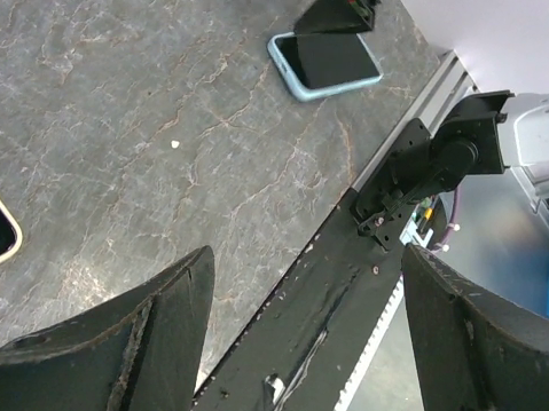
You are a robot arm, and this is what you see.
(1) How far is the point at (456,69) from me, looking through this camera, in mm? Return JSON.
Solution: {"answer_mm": 707}
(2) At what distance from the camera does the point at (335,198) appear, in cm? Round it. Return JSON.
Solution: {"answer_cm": 47}
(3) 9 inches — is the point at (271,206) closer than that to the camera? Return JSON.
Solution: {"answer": false}
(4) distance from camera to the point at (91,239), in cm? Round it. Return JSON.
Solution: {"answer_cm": 33}
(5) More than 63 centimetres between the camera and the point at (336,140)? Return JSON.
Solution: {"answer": false}
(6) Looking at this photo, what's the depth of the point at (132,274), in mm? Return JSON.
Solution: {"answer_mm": 336}
